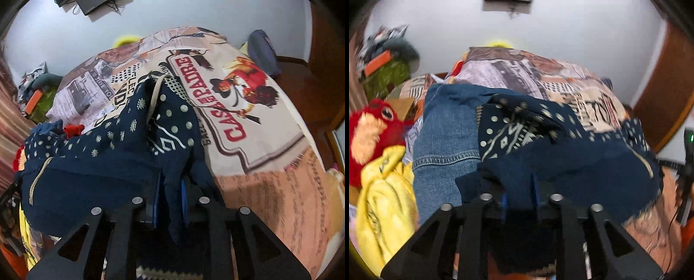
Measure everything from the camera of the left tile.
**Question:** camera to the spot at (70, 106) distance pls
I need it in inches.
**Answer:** Approximately 14.2 inches.

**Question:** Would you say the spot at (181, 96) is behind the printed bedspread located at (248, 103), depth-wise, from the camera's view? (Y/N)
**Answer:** N.

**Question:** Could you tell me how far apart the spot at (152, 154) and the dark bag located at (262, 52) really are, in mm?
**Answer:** Approximately 1240 millimetres.

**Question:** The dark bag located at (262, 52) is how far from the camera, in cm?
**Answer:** Approximately 69.6 centimetres.

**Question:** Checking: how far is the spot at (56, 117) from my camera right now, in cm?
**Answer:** Approximately 34.7 centimetres.

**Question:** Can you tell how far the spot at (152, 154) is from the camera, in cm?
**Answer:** Approximately 15.2 centimetres.

